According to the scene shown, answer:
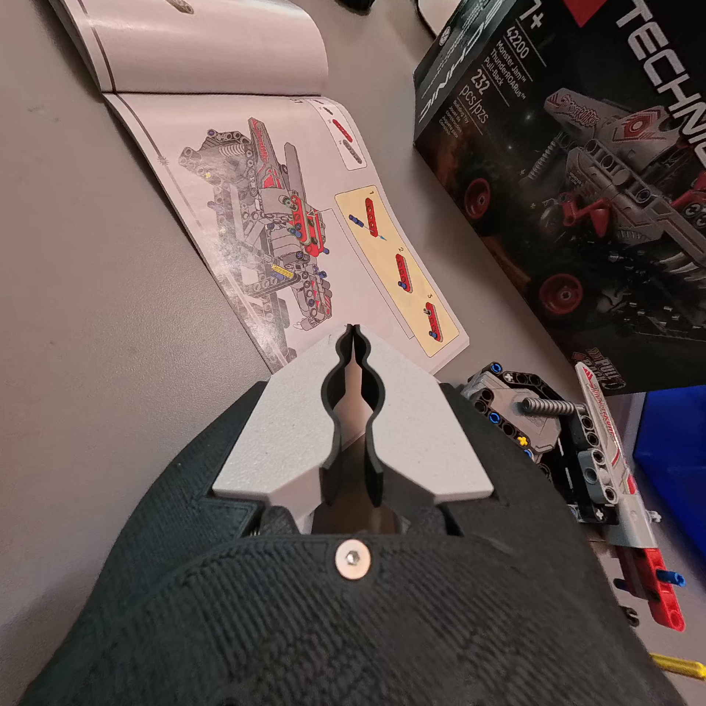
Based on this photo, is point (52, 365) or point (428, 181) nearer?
point (52, 365)

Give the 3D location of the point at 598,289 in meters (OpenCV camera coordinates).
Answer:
(0.173, -0.044, 0.209)

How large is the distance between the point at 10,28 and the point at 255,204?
113 mm

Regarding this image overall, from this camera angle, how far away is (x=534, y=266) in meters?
0.23

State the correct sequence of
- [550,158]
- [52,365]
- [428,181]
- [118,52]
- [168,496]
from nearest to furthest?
[168,496]
[52,365]
[118,52]
[550,158]
[428,181]

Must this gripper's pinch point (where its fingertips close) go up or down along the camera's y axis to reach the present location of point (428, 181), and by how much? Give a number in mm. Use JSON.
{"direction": "up", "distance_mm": 119}

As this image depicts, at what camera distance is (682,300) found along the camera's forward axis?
183 millimetres

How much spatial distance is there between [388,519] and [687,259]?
0.22 meters

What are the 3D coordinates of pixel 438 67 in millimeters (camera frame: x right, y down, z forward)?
(66, -220, 228)

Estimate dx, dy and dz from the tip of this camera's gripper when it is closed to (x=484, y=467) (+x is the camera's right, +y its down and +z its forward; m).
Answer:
(0.030, 0.041, -0.084)

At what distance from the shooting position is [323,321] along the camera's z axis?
0.506 feet

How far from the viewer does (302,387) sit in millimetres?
92

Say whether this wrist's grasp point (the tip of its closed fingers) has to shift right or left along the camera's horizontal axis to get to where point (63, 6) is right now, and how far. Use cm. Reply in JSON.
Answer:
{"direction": "left", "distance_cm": 11.4}

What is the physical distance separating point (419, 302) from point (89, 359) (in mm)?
165

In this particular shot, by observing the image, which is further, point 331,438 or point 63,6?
point 63,6

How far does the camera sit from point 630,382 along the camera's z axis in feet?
0.76

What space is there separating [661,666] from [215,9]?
1.136ft

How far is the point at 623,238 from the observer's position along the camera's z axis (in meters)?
0.18

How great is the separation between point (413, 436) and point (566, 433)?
12.4 centimetres

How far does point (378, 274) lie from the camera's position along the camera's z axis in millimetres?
180

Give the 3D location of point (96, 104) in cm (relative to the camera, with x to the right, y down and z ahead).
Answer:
(-11.4, -11.0, 13.1)

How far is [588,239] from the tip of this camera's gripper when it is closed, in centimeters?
17.3

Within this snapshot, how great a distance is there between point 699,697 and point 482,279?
13.30 inches

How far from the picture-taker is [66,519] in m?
0.09

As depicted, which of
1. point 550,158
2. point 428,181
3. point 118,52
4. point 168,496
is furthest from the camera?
point 428,181

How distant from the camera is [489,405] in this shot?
14.2 centimetres

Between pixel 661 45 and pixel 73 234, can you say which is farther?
pixel 661 45
